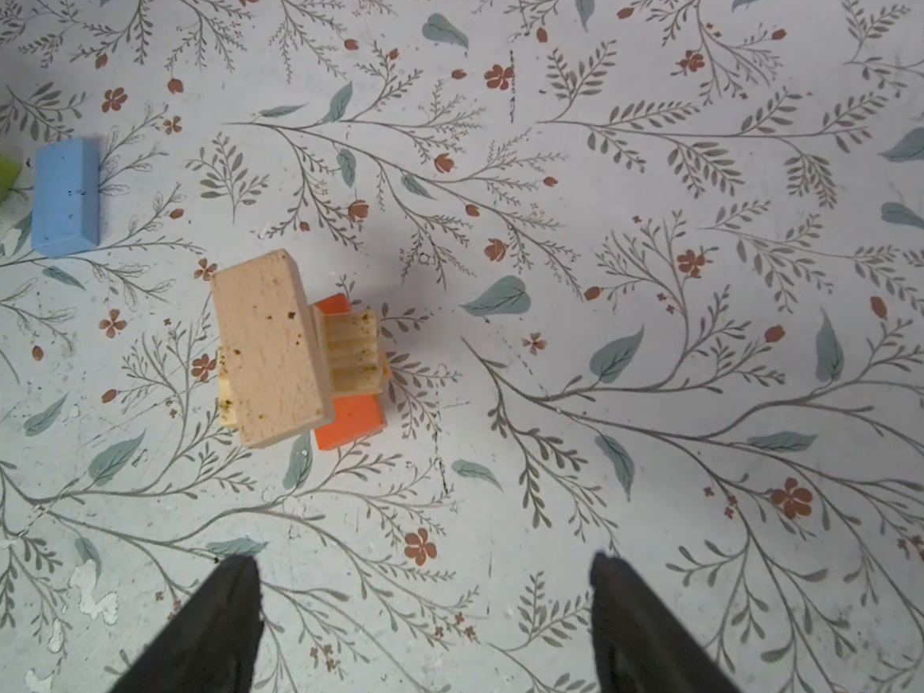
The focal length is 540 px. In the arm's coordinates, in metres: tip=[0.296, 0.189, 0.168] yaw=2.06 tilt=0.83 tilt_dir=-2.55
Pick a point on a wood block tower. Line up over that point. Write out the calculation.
Wood block tower: pixel (278, 349)
Where the gripper would land: (462, 534)
Error right in the picture ~ -0.057 m
Error up in the picture ~ 0.060 m
Picture right, in the arm's axes = (cos(yaw), sin(yaw)) = (cos(2.06), sin(2.06)) = (-0.470, 0.883)
Picture up, in the arm's axes = (-sin(yaw), cos(yaw)) = (-0.883, -0.470)
Move = error right * picture right + error up * picture up = -0.057 * (-0.470, 0.883) + 0.060 * (-0.883, -0.470) = (-0.026, -0.079) m
Goal = tip + move = (0.296, 0.189) + (-0.026, -0.079) = (0.270, 0.110) m
Distance to move = sqrt((-0.026)**2 + (-0.079)**2) = 0.083 m
Lined up before the move (within 0.02 m)? 0.083 >= 0.02, so no
